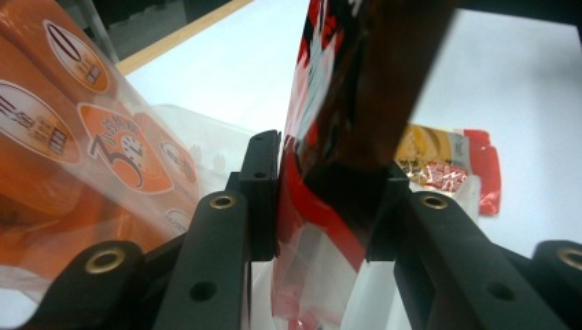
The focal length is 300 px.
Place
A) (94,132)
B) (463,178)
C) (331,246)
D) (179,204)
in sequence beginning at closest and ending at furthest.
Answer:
(331,246)
(94,132)
(179,204)
(463,178)

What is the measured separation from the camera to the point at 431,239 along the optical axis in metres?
0.06

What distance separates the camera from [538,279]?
0.06m

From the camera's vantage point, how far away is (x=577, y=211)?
22.3cm

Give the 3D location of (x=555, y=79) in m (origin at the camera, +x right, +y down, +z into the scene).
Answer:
(0.312, -0.102, 0.350)

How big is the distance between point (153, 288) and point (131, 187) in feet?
0.26

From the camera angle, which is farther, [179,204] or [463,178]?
[463,178]

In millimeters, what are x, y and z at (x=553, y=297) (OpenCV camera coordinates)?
(52, 26, 59)

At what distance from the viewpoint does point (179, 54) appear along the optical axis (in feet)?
1.33

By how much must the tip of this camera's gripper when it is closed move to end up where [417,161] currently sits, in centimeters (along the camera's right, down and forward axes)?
(9.4, -0.5, 13.2)

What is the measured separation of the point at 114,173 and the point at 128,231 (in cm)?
2.6

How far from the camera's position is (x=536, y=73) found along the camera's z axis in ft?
1.18

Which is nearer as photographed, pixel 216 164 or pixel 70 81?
pixel 70 81

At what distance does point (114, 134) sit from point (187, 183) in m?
0.06

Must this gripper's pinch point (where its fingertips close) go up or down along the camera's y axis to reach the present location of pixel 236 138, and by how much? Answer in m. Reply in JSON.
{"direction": "up", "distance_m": 0.022}

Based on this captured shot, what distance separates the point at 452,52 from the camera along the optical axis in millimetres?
398

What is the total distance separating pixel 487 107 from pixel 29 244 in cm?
37.5

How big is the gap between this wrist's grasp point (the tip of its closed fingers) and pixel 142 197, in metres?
0.08

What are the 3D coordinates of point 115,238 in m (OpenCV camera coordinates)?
(-0.067, 0.028, 0.113)

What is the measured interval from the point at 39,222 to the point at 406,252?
0.11m

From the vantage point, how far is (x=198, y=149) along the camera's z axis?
0.25 metres

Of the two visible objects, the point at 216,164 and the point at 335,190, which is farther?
the point at 216,164

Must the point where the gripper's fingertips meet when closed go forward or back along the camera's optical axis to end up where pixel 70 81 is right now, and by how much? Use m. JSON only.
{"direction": "forward", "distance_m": 0.022}

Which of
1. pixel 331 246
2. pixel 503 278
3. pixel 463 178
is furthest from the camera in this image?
pixel 463 178

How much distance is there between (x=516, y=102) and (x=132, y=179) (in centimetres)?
37.3

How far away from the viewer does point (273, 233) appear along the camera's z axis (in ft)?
0.29

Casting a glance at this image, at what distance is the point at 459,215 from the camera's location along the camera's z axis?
2.88 inches
